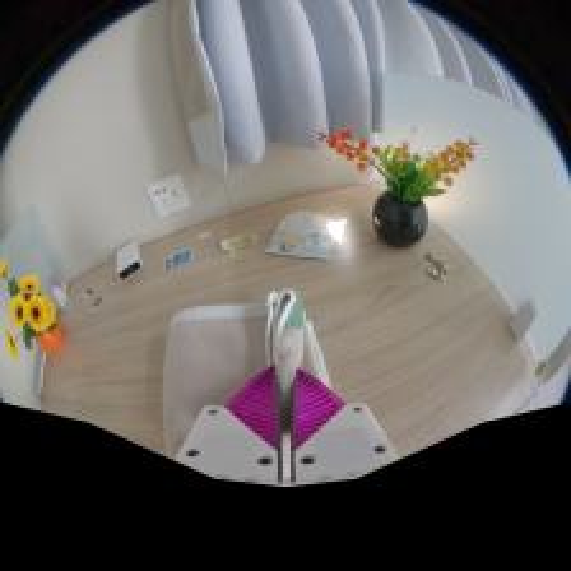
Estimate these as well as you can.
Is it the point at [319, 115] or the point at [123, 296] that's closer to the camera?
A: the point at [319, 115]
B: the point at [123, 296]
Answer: A
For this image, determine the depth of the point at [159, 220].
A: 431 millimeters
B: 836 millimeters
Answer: A
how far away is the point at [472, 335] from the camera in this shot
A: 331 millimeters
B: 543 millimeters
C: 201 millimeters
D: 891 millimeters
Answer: C
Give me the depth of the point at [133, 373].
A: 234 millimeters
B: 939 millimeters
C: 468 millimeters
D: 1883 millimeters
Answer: A
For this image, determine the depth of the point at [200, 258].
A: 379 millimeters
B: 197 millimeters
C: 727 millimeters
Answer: A
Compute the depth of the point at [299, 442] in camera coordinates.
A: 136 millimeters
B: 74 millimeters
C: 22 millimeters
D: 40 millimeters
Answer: B
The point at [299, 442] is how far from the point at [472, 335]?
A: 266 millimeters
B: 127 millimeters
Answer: A
